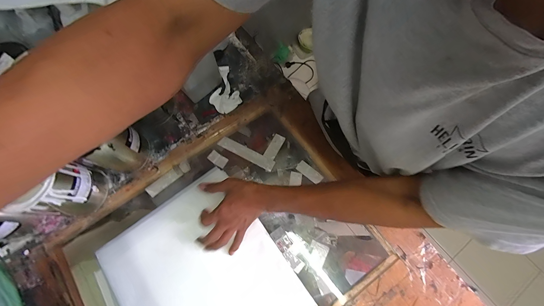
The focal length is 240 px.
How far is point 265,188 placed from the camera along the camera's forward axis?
43.8 cm

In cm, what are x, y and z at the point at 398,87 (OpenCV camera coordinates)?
(11.0, -5.7, 20.8)

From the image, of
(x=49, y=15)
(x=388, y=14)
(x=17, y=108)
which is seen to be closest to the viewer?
(x=17, y=108)

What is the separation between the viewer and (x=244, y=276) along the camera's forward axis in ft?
1.589

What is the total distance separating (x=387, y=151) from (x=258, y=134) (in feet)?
2.185

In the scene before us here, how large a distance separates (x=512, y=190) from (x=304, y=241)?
363 mm

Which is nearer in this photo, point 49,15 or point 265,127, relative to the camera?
point 49,15

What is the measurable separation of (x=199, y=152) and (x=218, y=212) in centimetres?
18.4

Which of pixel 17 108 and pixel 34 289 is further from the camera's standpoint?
pixel 34 289

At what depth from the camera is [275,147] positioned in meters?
0.572

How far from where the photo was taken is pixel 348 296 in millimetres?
472

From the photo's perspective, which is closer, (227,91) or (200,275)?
(200,275)

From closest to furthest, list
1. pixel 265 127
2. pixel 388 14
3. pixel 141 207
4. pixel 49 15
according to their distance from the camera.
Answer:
pixel 388 14, pixel 49 15, pixel 141 207, pixel 265 127

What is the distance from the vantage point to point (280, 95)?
62.2cm

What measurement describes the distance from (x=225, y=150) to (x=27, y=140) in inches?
16.95

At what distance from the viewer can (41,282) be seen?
0.499 meters

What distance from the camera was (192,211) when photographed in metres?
0.517

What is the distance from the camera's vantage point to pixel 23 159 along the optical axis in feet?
0.486

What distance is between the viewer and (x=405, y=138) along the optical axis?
260mm

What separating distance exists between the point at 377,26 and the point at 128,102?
0.731 ft

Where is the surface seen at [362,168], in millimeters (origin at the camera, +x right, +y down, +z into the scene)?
(174, 30, 462)

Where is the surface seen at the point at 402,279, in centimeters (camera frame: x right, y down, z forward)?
(25.7, 25.0, 47.7)

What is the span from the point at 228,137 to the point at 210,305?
13.93 inches
